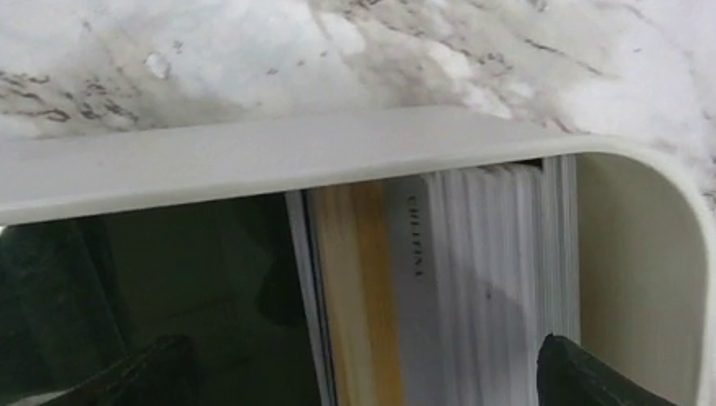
how far away is the point at [379, 351] from the point at [411, 255]
1) 20 mm
2) 32 mm
3) 8 mm
4) 13 mm
2)
Determine the additional camera distance of the point at [256, 286] over the point at [186, 351].
1) 44 mm
2) 22 mm
1)
What's the distance to the point at [411, 255] from the camera position?
1) 235 mm
2) 167 mm
3) 119 mm
2)
